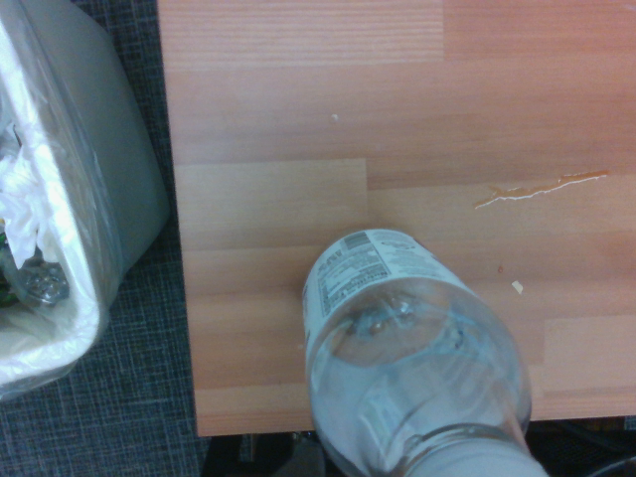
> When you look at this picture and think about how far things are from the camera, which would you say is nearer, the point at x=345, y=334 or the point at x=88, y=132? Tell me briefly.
Looks like the point at x=345, y=334.
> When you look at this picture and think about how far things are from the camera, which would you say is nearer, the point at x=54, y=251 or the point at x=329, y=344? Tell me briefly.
Looks like the point at x=329, y=344.
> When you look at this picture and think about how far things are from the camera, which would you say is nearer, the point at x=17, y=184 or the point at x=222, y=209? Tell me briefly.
Looks like the point at x=222, y=209.
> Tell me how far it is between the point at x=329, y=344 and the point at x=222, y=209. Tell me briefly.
The distance is about 14.0 cm.
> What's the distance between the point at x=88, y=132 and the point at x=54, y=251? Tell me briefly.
~10.9 cm
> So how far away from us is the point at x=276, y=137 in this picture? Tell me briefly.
Roughly 29.5 cm from the viewpoint.
